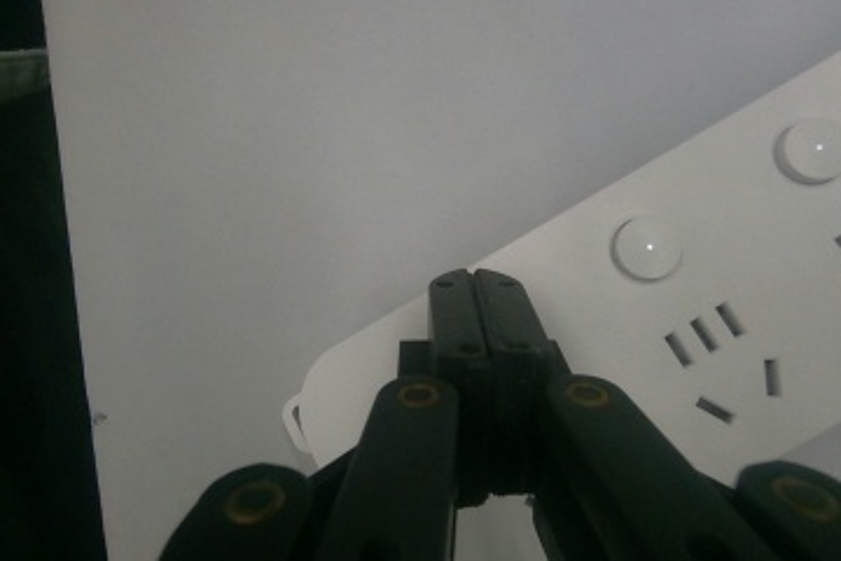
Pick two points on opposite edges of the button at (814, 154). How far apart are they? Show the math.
Actual size ~ 1.5 cm
Opposite edges: (814, 120), (814, 183)
Size in the image = 183 - 120 = 63 px
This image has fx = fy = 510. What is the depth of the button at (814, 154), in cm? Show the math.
Depth = focal length * actual size / size in the image = 510 * 1.5 / 63 = 12.1 cm
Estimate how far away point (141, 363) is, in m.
0.157
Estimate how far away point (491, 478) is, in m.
0.076
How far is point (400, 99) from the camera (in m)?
0.160
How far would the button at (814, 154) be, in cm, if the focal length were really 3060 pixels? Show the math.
Depth = focal length * actual size / size in the image = 3060 * 1.5 / 63 = 72.9 cm
